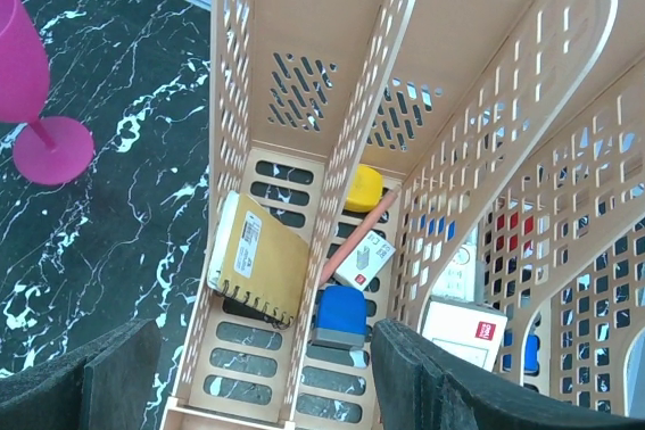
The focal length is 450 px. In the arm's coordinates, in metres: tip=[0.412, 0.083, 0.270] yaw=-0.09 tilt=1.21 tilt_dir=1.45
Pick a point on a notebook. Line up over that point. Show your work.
Notebook: pixel (257, 267)
Spot straight below the gripper: (249, 390)
Offset right in the image ~ 0.004 m
Offset up in the image ~ 0.090 m
Image right, in the arm's axes = (cos(yaw), sin(yaw)) = (cos(-0.09), sin(-0.09)) = (0.996, -0.090)
Image up, in the arm's axes = (-sin(yaw), cos(yaw)) = (0.090, 0.996)
Move = offset right * image right + offset up * image up = 0.004 * (0.996, -0.090) + 0.090 * (0.090, 0.996) = (0.012, 0.089) m
Target = tip + move = (0.412, 0.083) + (0.012, 0.089) = (0.424, 0.172) m
Length of the move = sqrt(0.012**2 + 0.089**2) = 0.090 m
Lined up before the move (within 0.02 m)? 0.090 >= 0.02, so no
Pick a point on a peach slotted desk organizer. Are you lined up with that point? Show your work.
Peach slotted desk organizer: pixel (399, 88)
Spot straight below the gripper: (249, 390)
Offset right in the image ~ 0.106 m
Offset up in the image ~ 0.207 m
Image right, in the arm's axes = (cos(yaw), sin(yaw)) = (cos(-0.09), sin(-0.09)) = (0.996, -0.090)
Image up, in the arm's axes = (-sin(yaw), cos(yaw)) = (0.090, 0.996)
Move = offset right * image right + offset up * image up = 0.106 * (0.996, -0.090) + 0.207 * (0.090, 0.996) = (0.124, 0.197) m
Target = tip + move = (0.412, 0.083) + (0.124, 0.197) = (0.536, 0.280) m
Length of the move = sqrt(0.124**2 + 0.197**2) = 0.233 m
Lined up (within 0.02 m)? 0.233 >= 0.02, so no
